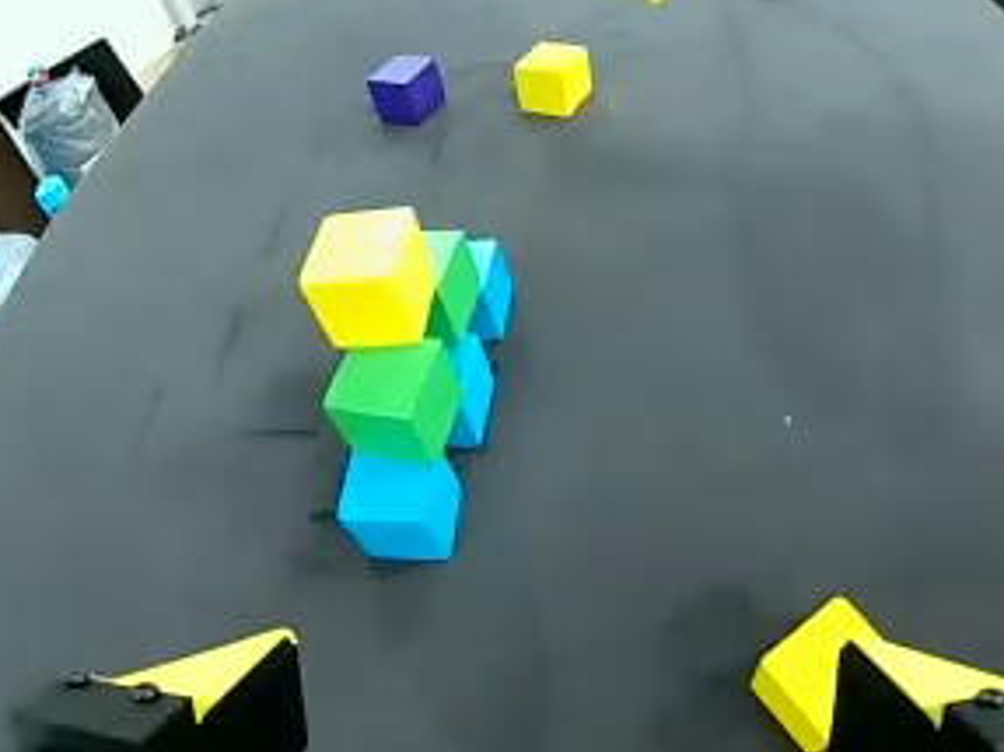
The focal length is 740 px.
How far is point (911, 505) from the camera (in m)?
0.231
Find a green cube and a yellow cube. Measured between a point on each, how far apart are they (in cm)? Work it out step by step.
Green cube: at (397, 396), depth ≈ 21.4 cm
Yellow cube: at (372, 274), depth ≈ 20.3 cm
Difference in the image plane ≈ 3.5 cm
Depth difference = 21.4 − 20.3 = 1.1 cm
Total distance = √(difference in the image plane² + depth difference²) = √(3.5² + 1.1²) = 3.7 cm
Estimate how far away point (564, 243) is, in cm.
33.0
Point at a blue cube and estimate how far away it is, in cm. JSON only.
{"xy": [397, 508], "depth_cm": 22.3}
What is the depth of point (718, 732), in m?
0.197
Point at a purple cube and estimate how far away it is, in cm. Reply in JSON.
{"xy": [411, 89], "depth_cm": 38.9}
